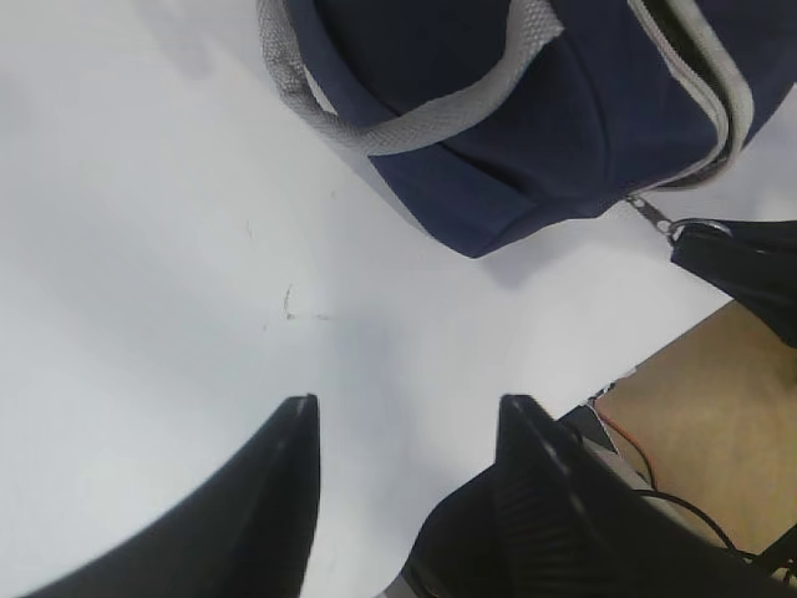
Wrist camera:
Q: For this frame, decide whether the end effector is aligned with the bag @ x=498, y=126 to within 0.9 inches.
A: No
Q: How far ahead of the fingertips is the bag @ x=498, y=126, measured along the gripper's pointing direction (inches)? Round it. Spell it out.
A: Five inches
